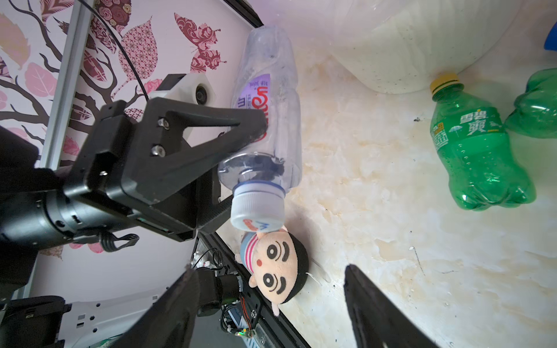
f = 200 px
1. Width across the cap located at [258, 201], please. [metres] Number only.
0.030
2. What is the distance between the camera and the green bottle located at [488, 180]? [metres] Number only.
0.201
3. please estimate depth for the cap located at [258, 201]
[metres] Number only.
0.108
